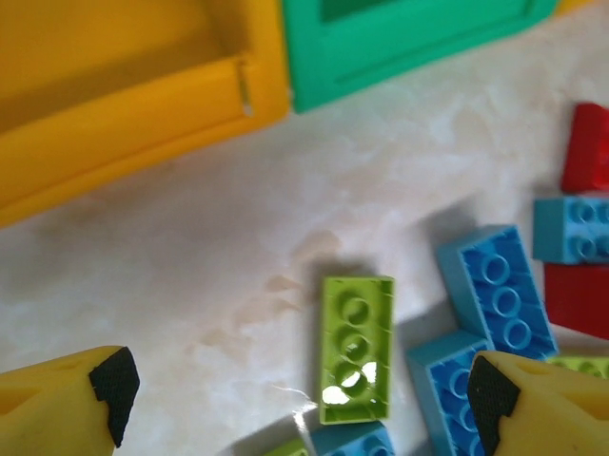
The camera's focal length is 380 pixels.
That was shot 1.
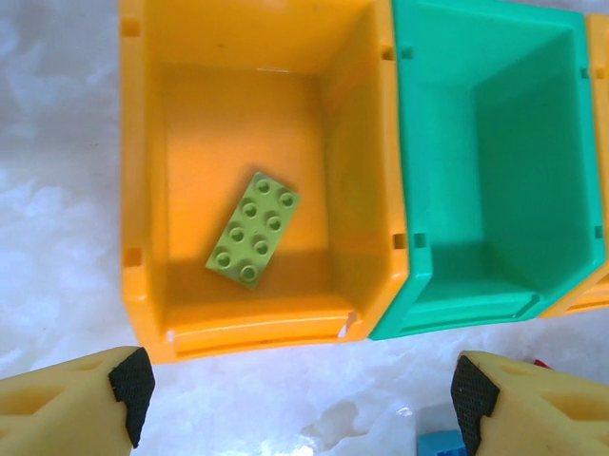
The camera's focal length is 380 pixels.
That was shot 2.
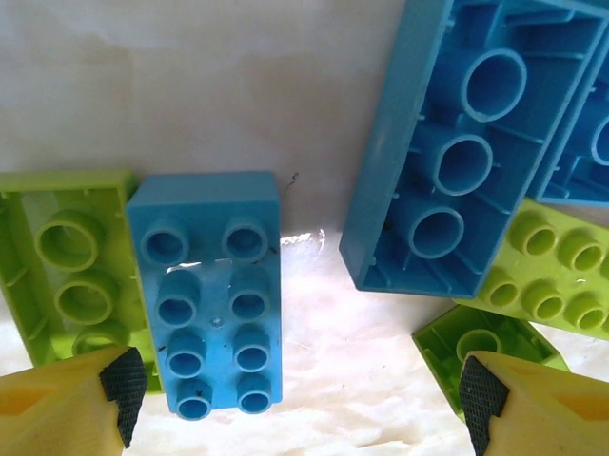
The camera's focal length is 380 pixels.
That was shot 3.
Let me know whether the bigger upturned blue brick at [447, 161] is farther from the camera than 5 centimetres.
yep
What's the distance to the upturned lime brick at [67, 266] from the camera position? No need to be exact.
around 9 centimetres
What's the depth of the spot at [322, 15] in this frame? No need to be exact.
around 8 centimetres
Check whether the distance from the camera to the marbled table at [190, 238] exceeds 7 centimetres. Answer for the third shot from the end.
yep
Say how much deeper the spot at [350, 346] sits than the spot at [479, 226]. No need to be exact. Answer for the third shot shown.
around 4 centimetres
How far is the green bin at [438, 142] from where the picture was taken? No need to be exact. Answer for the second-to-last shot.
around 27 centimetres
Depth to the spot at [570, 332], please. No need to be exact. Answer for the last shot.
around 14 centimetres
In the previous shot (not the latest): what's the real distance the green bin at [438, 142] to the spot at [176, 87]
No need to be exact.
around 18 centimetres
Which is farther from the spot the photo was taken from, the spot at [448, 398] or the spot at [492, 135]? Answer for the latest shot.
the spot at [448, 398]
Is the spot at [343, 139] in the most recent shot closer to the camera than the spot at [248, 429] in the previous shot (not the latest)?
yep
